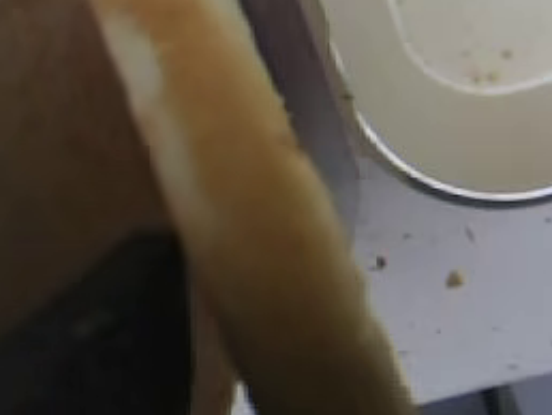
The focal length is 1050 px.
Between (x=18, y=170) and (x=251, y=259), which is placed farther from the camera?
(x=18, y=170)

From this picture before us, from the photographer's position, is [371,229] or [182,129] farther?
[371,229]

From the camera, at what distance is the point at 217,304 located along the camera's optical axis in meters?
0.110

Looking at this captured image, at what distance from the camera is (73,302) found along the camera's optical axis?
103 millimetres

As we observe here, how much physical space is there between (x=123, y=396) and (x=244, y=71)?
0.109 feet

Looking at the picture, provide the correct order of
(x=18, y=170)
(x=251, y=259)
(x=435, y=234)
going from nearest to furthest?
1. (x=251, y=259)
2. (x=18, y=170)
3. (x=435, y=234)

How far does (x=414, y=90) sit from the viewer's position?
7.51 inches

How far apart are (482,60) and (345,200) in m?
0.040

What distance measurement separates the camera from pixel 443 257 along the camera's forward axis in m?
0.220

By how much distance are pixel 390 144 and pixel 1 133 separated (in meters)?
0.068

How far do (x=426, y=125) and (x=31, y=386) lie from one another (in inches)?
4.43

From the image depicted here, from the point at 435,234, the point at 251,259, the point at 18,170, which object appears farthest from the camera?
the point at 435,234

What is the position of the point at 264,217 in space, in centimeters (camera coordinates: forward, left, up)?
(10.6, 0.1, -0.1)

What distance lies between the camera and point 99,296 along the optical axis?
104mm

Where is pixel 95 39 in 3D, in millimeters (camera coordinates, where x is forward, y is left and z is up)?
(161, 27, 25)

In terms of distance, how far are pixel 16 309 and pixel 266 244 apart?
4.0cm

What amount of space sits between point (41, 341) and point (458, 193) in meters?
0.098

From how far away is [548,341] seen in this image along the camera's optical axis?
0.750ft

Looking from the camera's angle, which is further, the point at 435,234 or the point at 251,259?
the point at 435,234

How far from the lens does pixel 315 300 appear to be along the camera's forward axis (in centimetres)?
10.8

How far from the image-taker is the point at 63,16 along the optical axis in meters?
0.155

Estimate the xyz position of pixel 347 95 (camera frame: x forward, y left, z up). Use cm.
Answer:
(17.4, -1.2, 1.8)

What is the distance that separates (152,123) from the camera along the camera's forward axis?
11.0 centimetres
